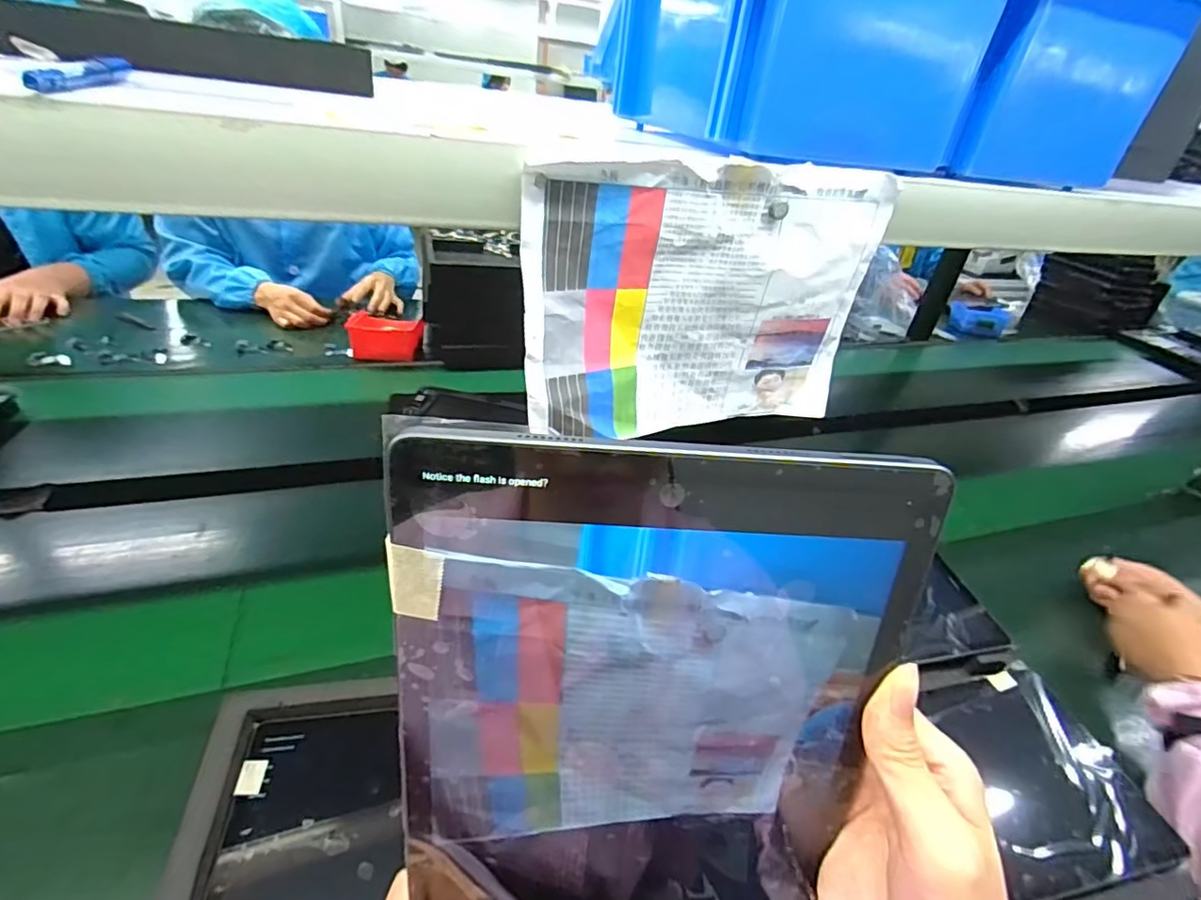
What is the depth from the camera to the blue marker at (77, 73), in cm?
29.9
